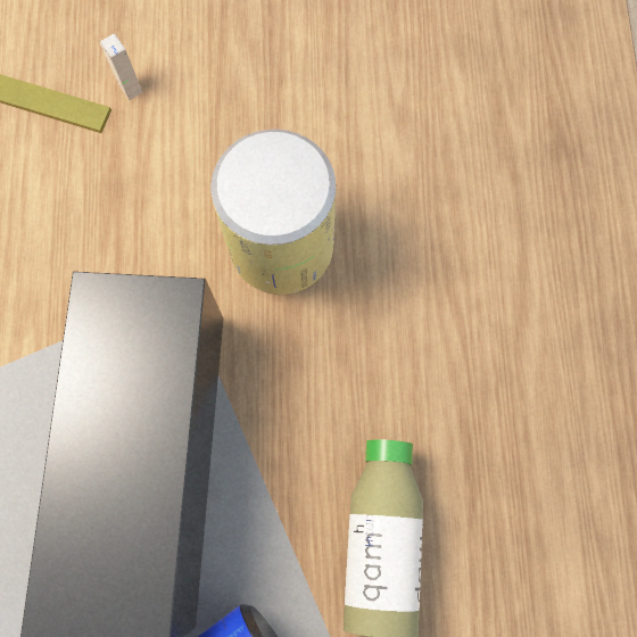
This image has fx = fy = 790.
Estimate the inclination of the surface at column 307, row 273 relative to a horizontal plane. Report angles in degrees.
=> Approximately 90°
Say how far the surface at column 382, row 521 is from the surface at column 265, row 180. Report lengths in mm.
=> Approximately 216 millimeters
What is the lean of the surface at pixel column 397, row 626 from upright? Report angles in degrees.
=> Approximately 69°
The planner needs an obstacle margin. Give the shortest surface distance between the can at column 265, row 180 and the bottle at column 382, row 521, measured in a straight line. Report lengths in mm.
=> Approximately 116 millimeters
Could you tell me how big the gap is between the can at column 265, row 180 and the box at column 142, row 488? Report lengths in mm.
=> Approximately 30 millimeters
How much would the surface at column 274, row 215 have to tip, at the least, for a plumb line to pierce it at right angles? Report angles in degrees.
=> Approximately 0°
